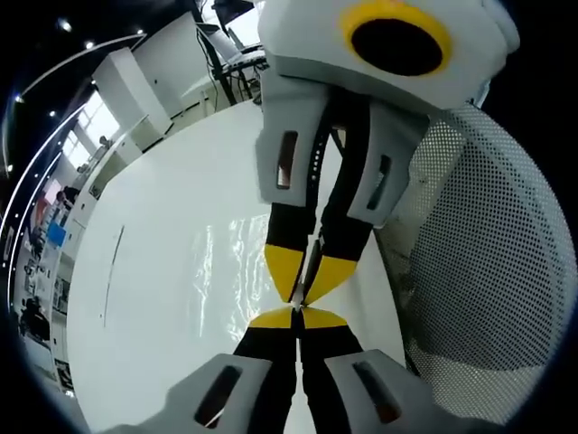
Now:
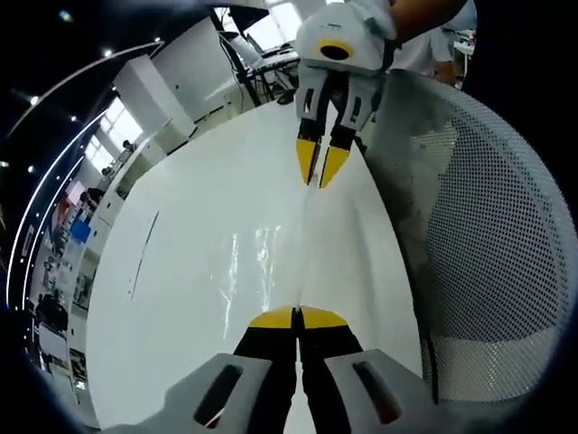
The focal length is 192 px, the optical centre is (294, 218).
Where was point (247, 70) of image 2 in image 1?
[223, 66]
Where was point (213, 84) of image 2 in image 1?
[190, 80]
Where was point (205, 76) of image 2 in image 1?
[183, 71]
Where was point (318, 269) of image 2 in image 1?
hidden
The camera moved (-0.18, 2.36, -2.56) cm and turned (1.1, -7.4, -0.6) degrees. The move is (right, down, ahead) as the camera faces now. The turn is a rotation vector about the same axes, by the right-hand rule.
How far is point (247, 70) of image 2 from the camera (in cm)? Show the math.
In image 1: (223, 66)
Lens distortion: too large to triangulate
Estimated depth ~ 64.4 cm
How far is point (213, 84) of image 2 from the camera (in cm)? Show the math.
In image 1: (190, 80)
Lens distortion: too large to triangulate
Estimated depth ~ 351.4 cm
